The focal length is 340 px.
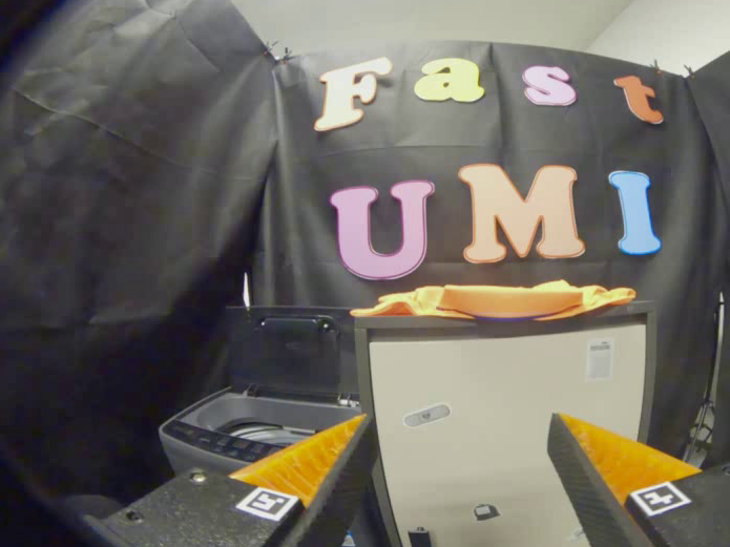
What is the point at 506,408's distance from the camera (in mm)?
360

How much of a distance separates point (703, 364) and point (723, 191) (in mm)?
746

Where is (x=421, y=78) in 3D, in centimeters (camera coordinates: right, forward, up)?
(13.4, 97.2, 74.9)

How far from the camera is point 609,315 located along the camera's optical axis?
33.0cm

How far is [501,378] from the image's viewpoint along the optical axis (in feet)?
1.190

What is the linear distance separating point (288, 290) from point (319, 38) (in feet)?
3.790

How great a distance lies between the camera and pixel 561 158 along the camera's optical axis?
0.826m

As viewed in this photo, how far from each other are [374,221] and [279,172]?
0.362 metres

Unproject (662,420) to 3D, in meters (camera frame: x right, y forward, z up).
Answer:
(0.971, 0.747, -0.609)

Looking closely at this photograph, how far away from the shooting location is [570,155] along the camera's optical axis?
82.0 centimetres

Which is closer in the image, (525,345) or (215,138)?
(525,345)

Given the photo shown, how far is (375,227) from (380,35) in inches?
38.43

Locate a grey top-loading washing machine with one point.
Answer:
(243, 434)

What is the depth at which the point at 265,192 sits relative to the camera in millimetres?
974

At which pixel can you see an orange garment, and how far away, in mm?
(495,300), 343 mm

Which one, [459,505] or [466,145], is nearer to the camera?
[459,505]

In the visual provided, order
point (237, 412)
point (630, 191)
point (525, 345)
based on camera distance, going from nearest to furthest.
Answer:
point (525, 345) < point (237, 412) < point (630, 191)

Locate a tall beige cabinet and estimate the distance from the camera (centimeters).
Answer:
[514,455], 35.4 centimeters

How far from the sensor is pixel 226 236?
0.833 metres

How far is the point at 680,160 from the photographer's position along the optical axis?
2.364 ft
